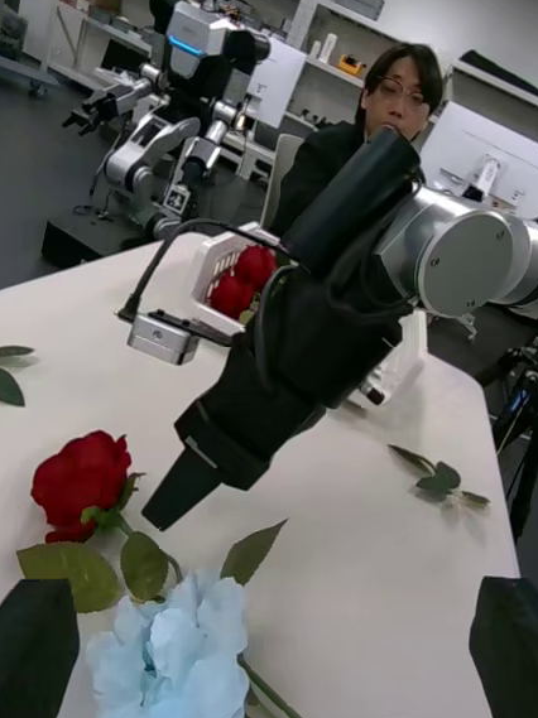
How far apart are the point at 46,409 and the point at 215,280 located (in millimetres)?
392

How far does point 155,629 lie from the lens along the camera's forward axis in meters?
0.25

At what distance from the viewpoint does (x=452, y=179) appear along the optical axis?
260.8 cm

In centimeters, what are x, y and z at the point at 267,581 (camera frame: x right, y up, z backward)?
(-0.2, -19.3, -43.4)

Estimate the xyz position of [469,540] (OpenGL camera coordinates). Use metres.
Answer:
(0.241, -0.220, -0.595)

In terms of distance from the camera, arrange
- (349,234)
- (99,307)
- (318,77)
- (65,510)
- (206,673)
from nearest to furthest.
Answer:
(206,673)
(349,234)
(65,510)
(99,307)
(318,77)

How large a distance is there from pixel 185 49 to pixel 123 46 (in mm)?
4439

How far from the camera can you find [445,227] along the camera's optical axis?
0.27 m

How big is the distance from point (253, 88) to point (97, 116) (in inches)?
44.58

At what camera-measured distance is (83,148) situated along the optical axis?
4.21m

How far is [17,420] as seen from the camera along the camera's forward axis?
1.544 feet

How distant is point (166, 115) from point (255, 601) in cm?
221.6

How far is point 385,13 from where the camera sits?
510.3 centimetres

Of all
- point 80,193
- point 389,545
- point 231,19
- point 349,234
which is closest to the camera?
point 349,234

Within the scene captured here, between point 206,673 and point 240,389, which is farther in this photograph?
point 240,389

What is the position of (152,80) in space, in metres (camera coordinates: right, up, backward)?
(-0.527, 1.261, -2.196)

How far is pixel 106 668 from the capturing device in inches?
10.48

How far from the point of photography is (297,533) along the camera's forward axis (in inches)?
19.52

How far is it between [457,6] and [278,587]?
6.16m

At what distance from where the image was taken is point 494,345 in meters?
4.26

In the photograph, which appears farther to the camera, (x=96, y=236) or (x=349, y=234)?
(x=96, y=236)

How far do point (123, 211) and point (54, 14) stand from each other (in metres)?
4.97

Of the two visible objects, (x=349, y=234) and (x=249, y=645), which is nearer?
(x=349, y=234)
